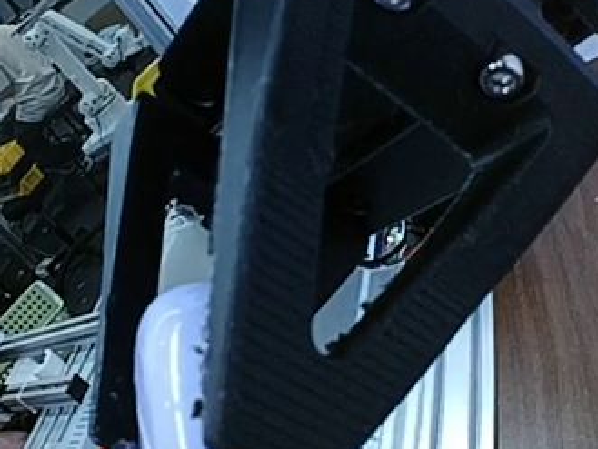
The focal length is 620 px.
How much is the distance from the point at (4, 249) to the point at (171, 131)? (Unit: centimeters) 363.8 cm
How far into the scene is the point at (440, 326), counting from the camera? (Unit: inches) 2.9 in
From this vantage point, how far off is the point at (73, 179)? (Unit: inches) 139.8 in
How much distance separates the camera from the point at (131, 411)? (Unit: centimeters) 10.5 cm
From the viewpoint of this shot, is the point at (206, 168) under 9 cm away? No
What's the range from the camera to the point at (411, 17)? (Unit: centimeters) 8.0 cm
